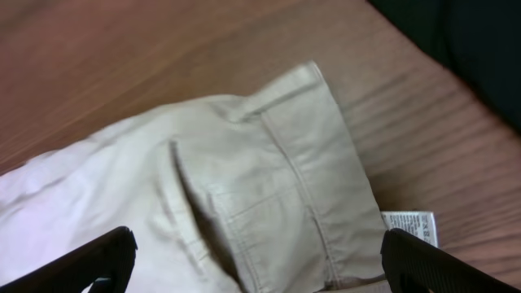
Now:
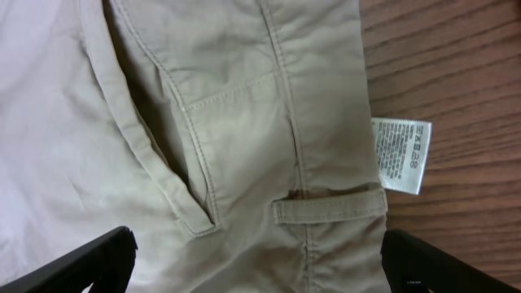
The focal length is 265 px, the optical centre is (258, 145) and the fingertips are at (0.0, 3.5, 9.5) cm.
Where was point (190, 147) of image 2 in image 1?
[238, 251]
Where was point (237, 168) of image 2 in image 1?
[278, 266]
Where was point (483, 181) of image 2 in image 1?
[505, 254]
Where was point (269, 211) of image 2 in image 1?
out of view
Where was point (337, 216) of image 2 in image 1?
out of view
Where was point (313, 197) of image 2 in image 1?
[345, 287]
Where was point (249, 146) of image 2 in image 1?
[285, 245]
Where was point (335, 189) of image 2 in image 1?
[364, 278]
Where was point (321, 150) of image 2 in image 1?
[346, 245]
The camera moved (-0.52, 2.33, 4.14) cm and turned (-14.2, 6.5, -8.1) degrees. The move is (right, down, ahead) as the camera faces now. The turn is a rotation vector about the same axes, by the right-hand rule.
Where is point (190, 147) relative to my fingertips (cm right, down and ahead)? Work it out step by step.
Same point in image 1: (238, 251)
Lens distortion: small
With the camera's turn undone = (238, 251) rotated by (14.2, -6.5, 8.1) degrees = (200, 176)
Parallax in y = 176 - 147 = 29 px
Pixels from centre = 176 - 145 = 31 px
Depth = (focal length * move down - pixels from centre * move ahead) / parallax = (265 * 2.33 - 31 * 4.14) / 29 = (617.45 - 128.34) / 29 = 489.11 / 29 = 16.9 cm
Right of the camera = (x - centre x) * depth / focal length = (190 - 258) * 16.9 / 265 = -4.3 cm
Down from the camera = (y - centre y) * depth / focal length = (147 - 145) * 16.9 / 265 = 0.1 cm
From the fingertips = (right, down, depth) - fingertips = (-4.3, 0.1, 16.9) - (0.0, 3.5, 9.5) = (-4.3, -3.4, 7.4) cm
Between the fingers? no
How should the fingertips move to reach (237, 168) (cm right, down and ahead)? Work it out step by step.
Same point in image 1: (278, 266)
Lens distortion: small
With the camera's turn undone = (278, 266) rotated by (14.2, -6.5, 8.1) degrees = (236, 193)
Parallax in y = 193 - 168 = 25 px
Pixels from centre = 193 - 145 = 48 px
Depth = (focal length * move down - pixels from centre * move ahead) / parallax = (265 * 2.33 - 48 * 4.14) / 25 = (617.45 - 198.72) / 25 = 418.73 / 25 = 16.7 cm
Right of the camera = (x - centre x) * depth / focal length = (237 - 258) * 16.7 / 265 = -1.3 cm
Down from the camera = (y - centre y) * depth / focal length = (168 - 145) * 16.7 / 265 = 1.4 cm
From the fingertips = (right, down, depth) - fingertips = (-1.3, 1.4, 16.7) - (0.0, 3.5, 9.5) = (-1.3, -2.1, 7.2) cm
Between the fingers? no
